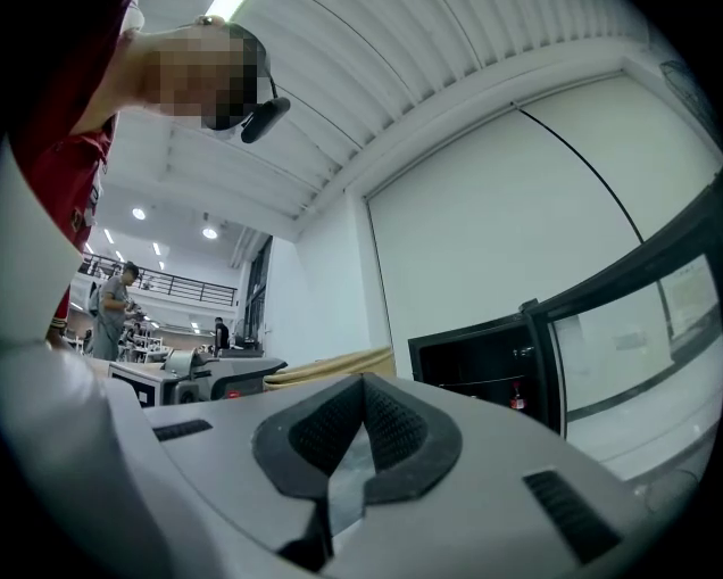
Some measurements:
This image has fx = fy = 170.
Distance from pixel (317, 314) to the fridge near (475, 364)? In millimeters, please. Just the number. 1441
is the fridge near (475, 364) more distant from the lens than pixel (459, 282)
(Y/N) N.
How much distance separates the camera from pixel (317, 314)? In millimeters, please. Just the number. 1680
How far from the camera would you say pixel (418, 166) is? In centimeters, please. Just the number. 142.8
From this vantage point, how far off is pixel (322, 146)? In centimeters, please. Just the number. 151.0
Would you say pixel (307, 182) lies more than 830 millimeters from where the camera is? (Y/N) Y.
